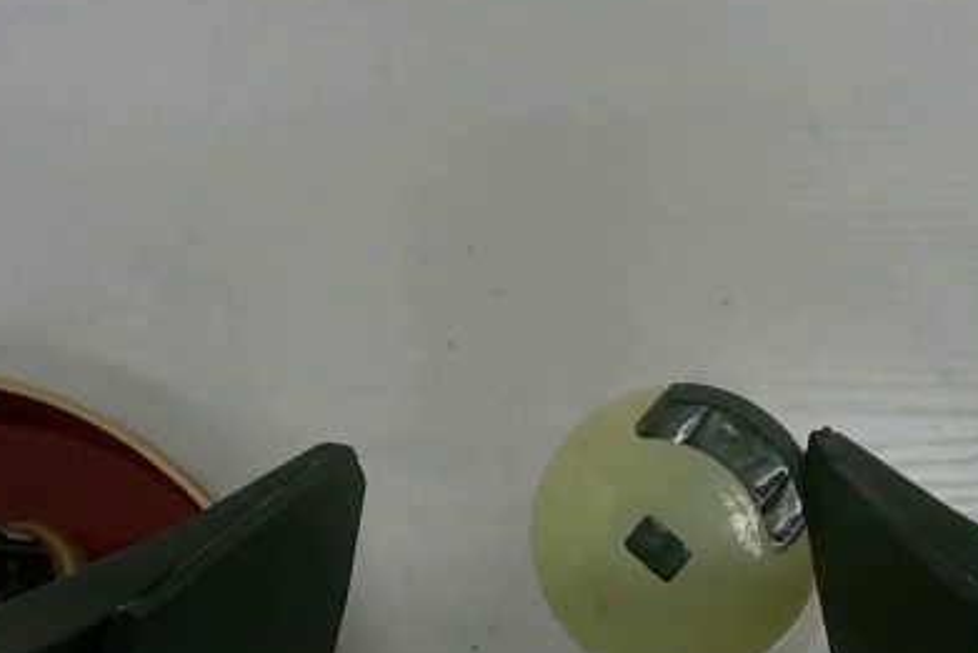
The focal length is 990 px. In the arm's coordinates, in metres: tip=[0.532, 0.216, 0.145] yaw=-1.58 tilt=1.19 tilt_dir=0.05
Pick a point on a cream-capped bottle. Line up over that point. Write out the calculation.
Cream-capped bottle: at (659, 539)
Where the gripper would land: (590, 472)
Gap right in the image ≈ 0.010 m
Gap up in the image ≈ -0.011 m
Image right, in the arm's axes = (cos(yaw), sin(yaw)) = (cos(-1.58), sin(-1.58)) = (-0.009, -1.000)
Image up, in the arm's axes = (-sin(yaw), cos(yaw)) = (1.000, -0.009)
Move = gap right × image right + gap up × image up = 0.010 × (-0.009, -1.000) + (-0.011) × (1.000, -0.009) = (-0.011, -0.010) m
New position = tip + move = (0.532, 0.216) + (-0.011, -0.010) = (0.521, 0.206) m
Length of the move = √((-0.011)² + (-0.010)²) = 0.015 m
Lined up already (within 0.02 m)? 0.015 < 0.02, so yes
